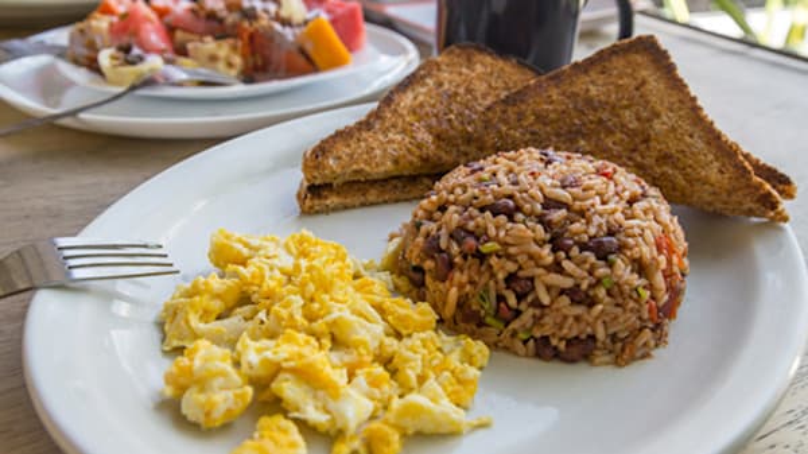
distance camera the fork tines at (112, 259)
Use metres. Digits only.
0.400
